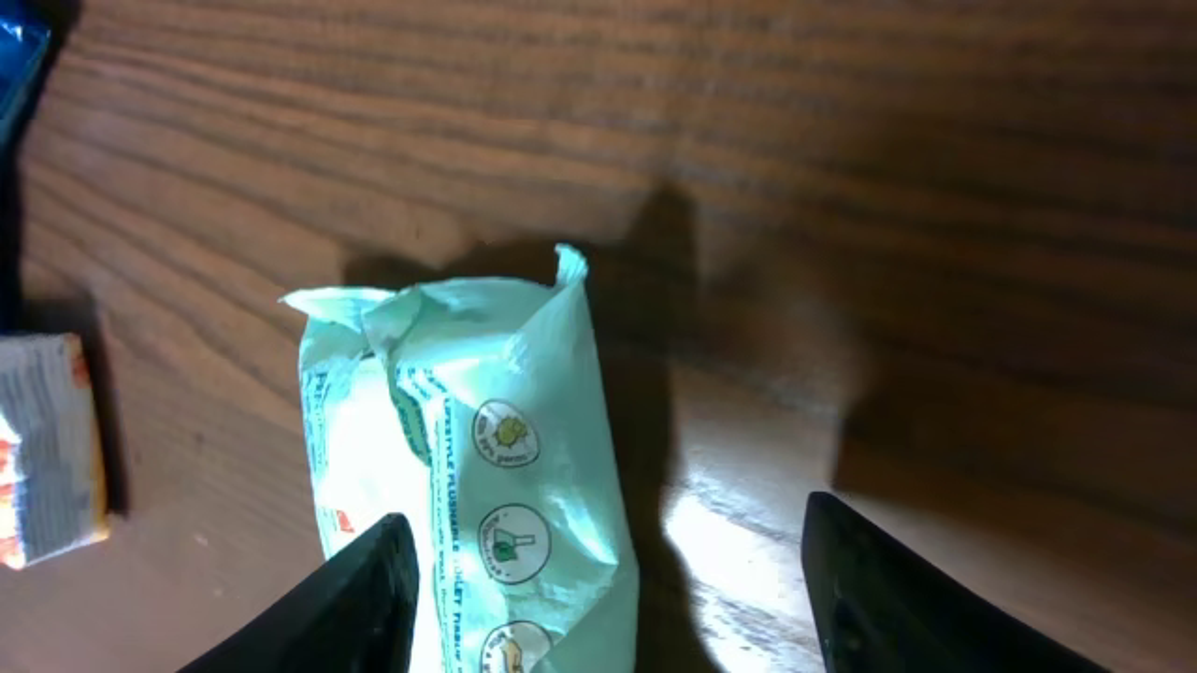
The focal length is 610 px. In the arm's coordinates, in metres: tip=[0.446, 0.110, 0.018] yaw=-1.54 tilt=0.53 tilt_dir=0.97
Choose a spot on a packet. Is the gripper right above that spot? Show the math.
Packet: pixel (459, 432)
Spot straight below the gripper: (606, 542)
Gap right in the picture ~ -0.020 m
Gap up in the picture ~ 0.019 m
Picture right, in the arm's axes = (cos(yaw), sin(yaw)) = (cos(-1.54), sin(-1.54)) = (0.031, -1.000)
Picture up, in the arm's axes = (-sin(yaw), cos(yaw)) = (1.000, 0.031)
Move = gap right * picture right + gap up * picture up = -0.020 * (0.031, -1.000) + 0.019 * (1.000, 0.031) = (0.018, 0.021) m
Goal = tip + move = (0.446, 0.110) + (0.018, 0.021) = (0.464, 0.131) m
Distance to move = sqrt(0.018**2 + 0.021**2) = 0.028 m
Lined up (within 0.02 m)? 0.028 >= 0.02, so no
